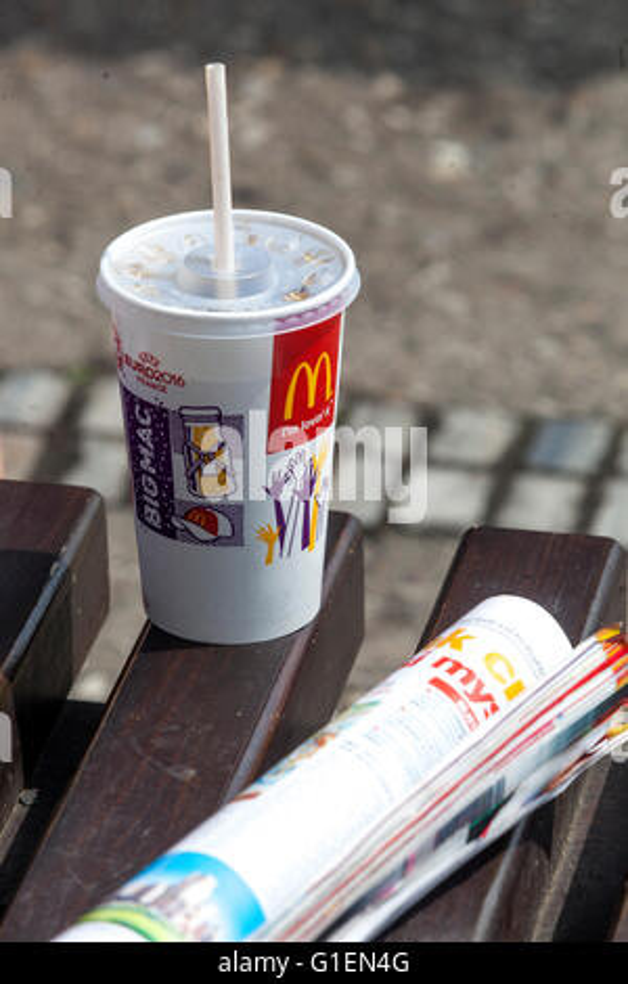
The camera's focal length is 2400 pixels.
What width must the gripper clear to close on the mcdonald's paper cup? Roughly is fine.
Approx. 8 cm
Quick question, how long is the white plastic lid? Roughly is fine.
Approx. 9 cm
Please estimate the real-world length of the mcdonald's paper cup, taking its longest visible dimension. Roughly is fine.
Approx. 16 cm
